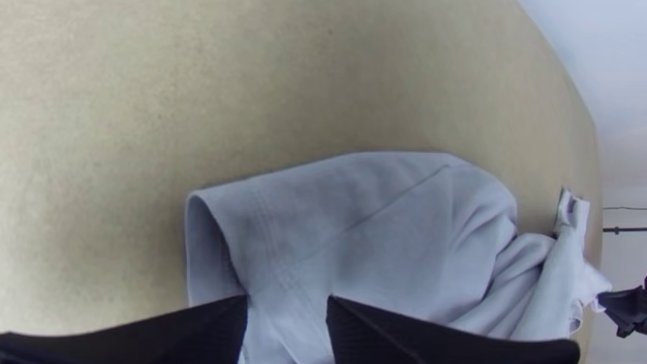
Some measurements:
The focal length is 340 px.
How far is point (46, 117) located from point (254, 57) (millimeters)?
about 86 millimeters
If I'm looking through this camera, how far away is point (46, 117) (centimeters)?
about 8.4 centimeters
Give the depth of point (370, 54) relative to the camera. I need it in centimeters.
about 17.2 centimeters
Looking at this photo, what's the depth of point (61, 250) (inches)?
about 3.3 inches
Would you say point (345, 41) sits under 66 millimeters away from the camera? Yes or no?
no
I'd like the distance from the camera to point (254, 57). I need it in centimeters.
about 13.3 centimeters
